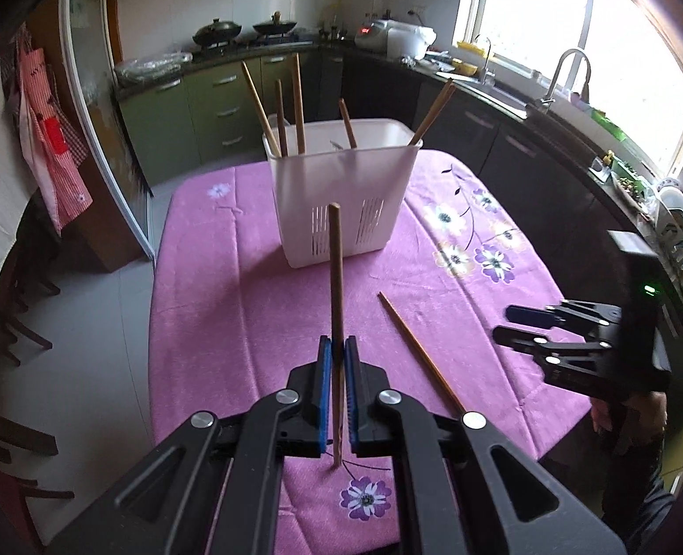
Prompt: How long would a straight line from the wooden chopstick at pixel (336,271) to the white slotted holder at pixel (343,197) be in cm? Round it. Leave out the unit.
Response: 17

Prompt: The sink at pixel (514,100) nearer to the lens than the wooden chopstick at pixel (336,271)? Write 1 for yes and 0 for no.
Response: 0

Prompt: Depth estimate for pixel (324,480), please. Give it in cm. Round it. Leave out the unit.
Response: 20

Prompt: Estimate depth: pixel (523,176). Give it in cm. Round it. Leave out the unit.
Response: 74

